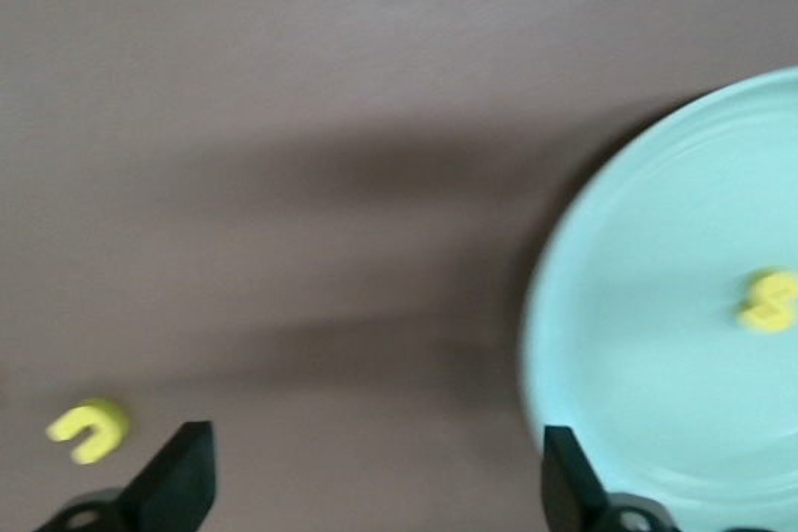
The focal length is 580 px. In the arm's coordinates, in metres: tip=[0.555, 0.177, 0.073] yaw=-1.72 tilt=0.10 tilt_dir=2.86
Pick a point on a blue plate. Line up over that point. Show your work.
Blue plate: at (727, 421)
Spot straight below the gripper: (396, 334)
Error right in the image ≈ 0.139 m
Error up in the image ≈ -0.039 m
Image right, in the arm's axes = (cos(yaw), sin(yaw)) = (cos(-1.72), sin(-1.72)) = (-0.149, -0.989)
Image up, in the arm's axes = (-sin(yaw), cos(yaw)) = (0.989, -0.149)
Move = error right × image right + error up × image up = 0.139 × (-0.149, -0.989) + (-0.039) × (0.989, -0.149) = (-0.059, -0.132) m
Target = tip + move = (0.555, 0.177) + (-0.059, -0.132) = (0.496, 0.045) m
Length of the move = √((-0.059)² + (-0.132)²) = 0.145 m
Lined up before moving (within 0.02 m)? 0.145 ≥ 0.02, so no
